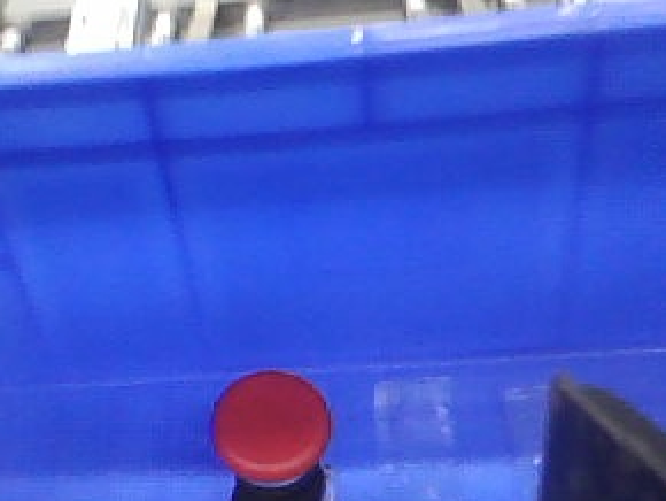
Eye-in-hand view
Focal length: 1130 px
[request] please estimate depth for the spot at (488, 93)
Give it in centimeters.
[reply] roughly 36.3 cm
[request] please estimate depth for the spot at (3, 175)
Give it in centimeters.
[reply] roughly 37.8 cm
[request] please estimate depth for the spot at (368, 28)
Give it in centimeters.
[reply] roughly 35.3 cm
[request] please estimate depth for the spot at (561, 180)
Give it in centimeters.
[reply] roughly 39.3 cm
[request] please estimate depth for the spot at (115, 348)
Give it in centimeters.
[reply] roughly 44.8 cm
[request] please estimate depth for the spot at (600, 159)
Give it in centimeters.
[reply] roughly 38.7 cm
